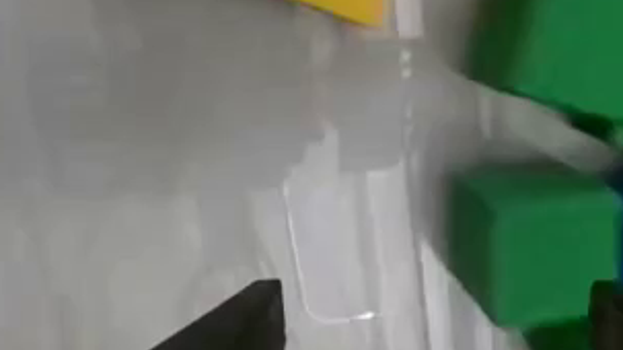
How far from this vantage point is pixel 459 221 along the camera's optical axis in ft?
0.536

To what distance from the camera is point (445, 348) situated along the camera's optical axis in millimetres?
181

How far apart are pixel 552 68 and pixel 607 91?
0.045 ft

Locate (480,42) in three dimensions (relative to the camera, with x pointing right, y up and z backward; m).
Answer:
(0.039, 0.031, -0.154)

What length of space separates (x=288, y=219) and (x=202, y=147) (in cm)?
2.7

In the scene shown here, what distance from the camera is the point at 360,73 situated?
0.159m

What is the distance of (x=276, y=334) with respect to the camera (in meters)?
0.097

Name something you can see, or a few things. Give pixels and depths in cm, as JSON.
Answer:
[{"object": "green-and-blue block", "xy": [593, 246], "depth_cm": 14.4}]

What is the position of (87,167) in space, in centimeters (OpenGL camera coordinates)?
(-5.0, 0.1, -15.7)

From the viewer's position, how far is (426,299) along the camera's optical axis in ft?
0.579

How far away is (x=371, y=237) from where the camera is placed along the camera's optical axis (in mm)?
170

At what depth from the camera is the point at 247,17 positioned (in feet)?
0.501

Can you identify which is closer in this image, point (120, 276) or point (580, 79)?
point (580, 79)

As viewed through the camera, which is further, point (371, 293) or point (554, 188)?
point (371, 293)

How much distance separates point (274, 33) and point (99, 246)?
64 millimetres

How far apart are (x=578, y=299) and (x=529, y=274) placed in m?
0.015

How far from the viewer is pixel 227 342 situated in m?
0.081
